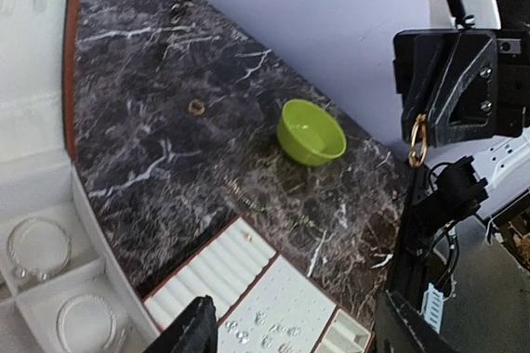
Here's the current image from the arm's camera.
Q: Project the fingertip-to-box at (x=71, y=307) vector onto the approach axis: how long is it?
(A) 110 millimeters (B) 59 millimeters (C) 203 millimeters
A: (B) 59 millimeters
Q: In the robot's wrist image, does the tool tip move up or down to aim at the box at (x=71, y=307)?
(A) up (B) down
A: (B) down
Q: How much space is there between your fingertips and the green bowl at (x=307, y=125)?
(A) 433 millimeters (B) 209 millimeters
A: (A) 433 millimeters
Q: Looking at the image, is the box at (x=71, y=307) situated on the gripper's left or right?
(A) left (B) right
A: (A) left
